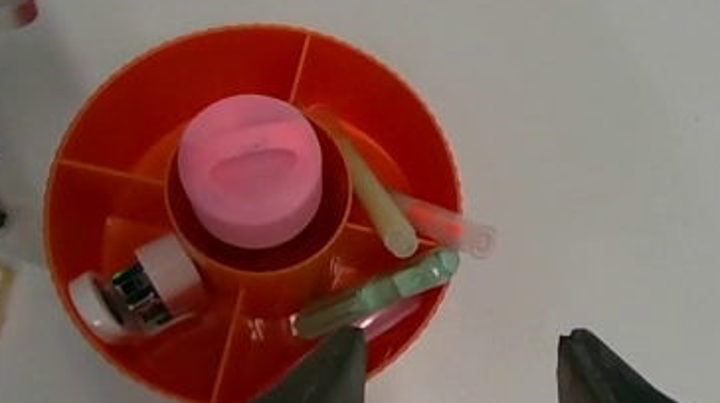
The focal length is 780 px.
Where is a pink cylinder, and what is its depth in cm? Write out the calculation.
Position in the image: (250, 170)
Edges: (248, 95), (248, 247)
Size in pixels = 247 - 95 = 152 px
Physical size ≈ 4.7 cm
Depth = focal length · physical size / size in pixels = 780 · 4.7 / 152 = 24.1 cm
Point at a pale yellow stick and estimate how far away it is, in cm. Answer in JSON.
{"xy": [378, 202], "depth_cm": 28.8}
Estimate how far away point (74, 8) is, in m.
0.382
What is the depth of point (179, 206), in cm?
25.7
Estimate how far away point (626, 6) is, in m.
0.453
